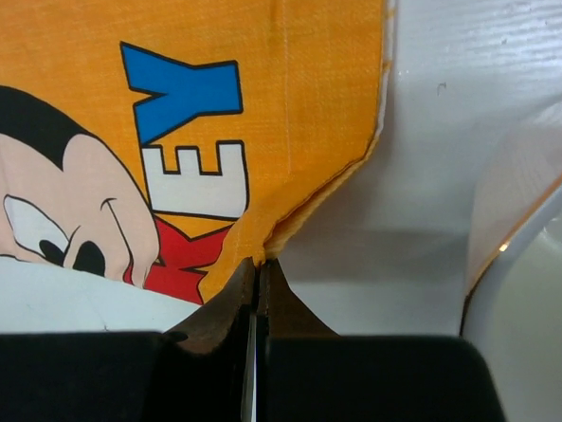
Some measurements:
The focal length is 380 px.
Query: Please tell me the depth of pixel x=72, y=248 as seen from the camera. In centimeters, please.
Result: 28.1
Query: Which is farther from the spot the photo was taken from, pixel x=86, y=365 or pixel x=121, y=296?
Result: pixel x=121, y=296
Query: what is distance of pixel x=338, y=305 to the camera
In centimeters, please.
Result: 19.8
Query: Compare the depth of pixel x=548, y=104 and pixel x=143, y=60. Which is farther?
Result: pixel x=143, y=60
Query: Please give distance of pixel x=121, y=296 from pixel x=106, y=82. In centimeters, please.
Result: 15.4
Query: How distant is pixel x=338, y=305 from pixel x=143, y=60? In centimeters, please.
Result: 16.5
